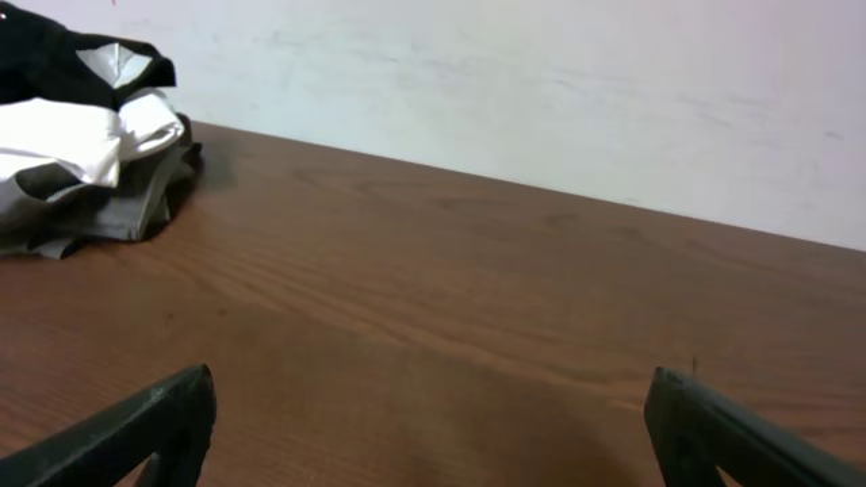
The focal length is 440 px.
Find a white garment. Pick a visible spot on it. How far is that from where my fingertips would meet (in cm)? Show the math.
Where the fingertips would meet: pixel (427, 402), depth ≈ 9.5 cm
White garment: pixel (85, 137), depth ≈ 38.0 cm
Ahead = object depth - fingertip depth = 38.0 - 9.5 = 28.5 cm
Right of the fingertips ≈ -29.9 cm
Down from the fingertips ≈ -12.6 cm
Distance = √(ahead² + right² + down²) = √(28.5² + (-29.9)² + (-12.6)²) = 43.2 cm
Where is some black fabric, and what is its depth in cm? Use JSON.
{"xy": [43, 69], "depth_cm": 39.2}
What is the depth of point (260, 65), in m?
0.639
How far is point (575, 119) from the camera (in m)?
0.553
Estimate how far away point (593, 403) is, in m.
0.308
